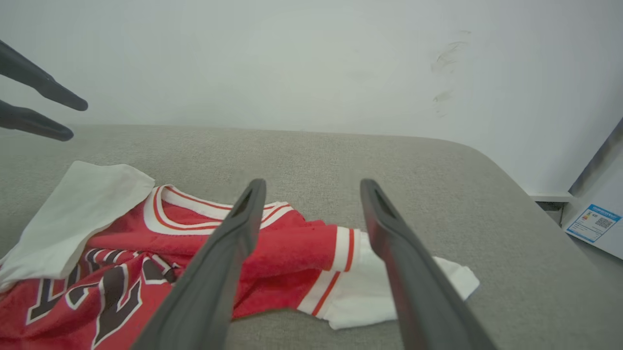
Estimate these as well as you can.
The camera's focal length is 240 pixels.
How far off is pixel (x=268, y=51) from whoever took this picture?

Around 53.9cm.

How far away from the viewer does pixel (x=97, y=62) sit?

Around 56.2cm.

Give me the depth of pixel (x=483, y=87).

Around 56.4cm.

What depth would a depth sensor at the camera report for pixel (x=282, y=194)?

Around 28.2cm.

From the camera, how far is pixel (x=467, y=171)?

Around 35.3cm.

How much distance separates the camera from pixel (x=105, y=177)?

Around 24.1cm.

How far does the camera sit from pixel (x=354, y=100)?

Around 59.7cm.

